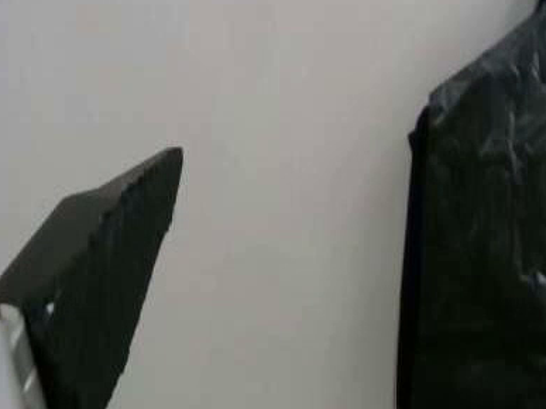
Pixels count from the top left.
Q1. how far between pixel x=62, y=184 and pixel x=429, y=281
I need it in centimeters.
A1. Looks like 36cm.

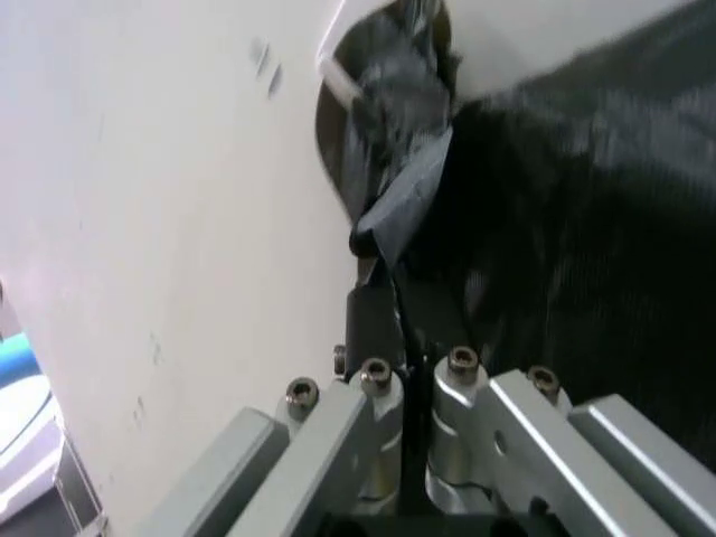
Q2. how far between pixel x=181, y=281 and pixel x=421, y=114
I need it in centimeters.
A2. Looks like 27cm.

